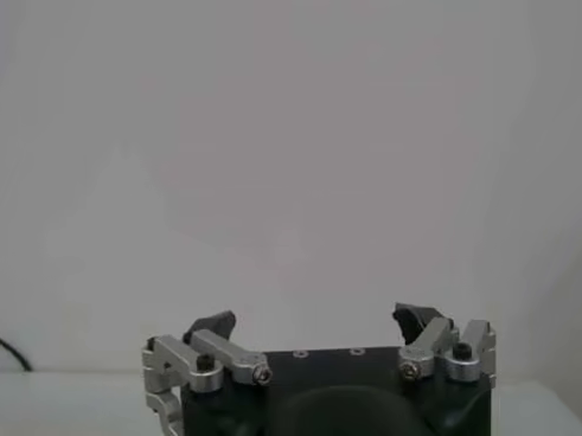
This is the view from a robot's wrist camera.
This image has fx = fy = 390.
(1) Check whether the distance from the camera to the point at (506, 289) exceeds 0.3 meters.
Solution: Yes.
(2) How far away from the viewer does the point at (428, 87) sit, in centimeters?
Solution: 45.2
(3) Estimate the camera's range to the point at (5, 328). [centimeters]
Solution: 58.8
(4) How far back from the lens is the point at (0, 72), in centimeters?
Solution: 53.9
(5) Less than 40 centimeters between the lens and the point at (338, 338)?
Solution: No.
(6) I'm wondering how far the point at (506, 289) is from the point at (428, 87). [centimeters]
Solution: 26.4
